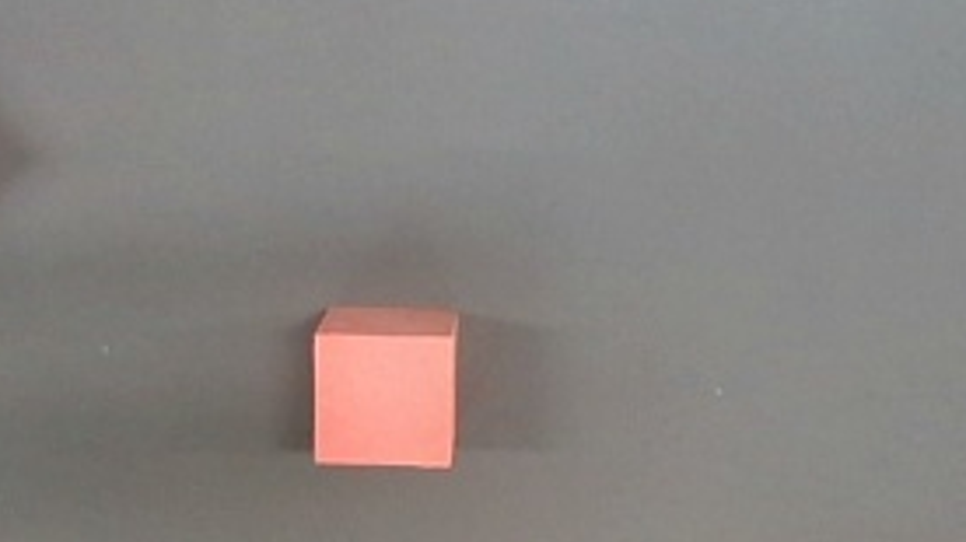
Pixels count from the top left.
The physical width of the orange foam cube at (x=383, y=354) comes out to 2.4 inches.
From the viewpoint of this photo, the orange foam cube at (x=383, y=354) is 23.6 inches away.
